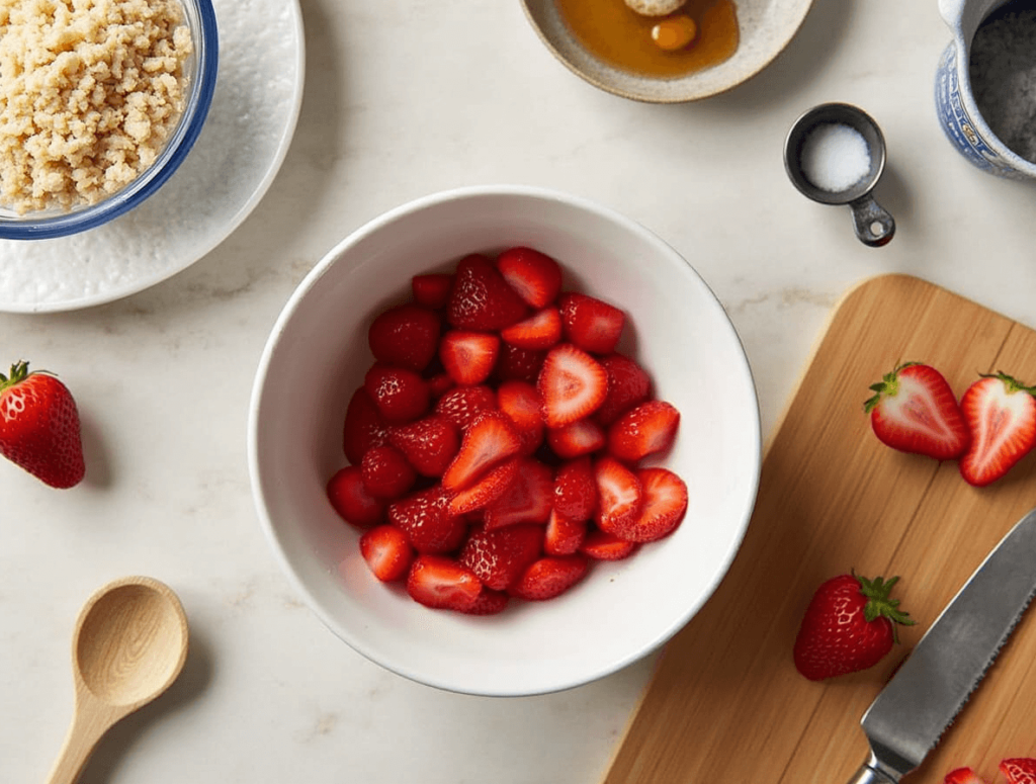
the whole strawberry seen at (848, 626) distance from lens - 48 centimeters
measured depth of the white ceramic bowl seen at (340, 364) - 47 centimeters
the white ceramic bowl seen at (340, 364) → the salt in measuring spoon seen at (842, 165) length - 18 centimeters
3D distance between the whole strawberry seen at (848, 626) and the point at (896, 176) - 15 centimeters
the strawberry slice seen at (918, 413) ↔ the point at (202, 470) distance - 24 centimeters
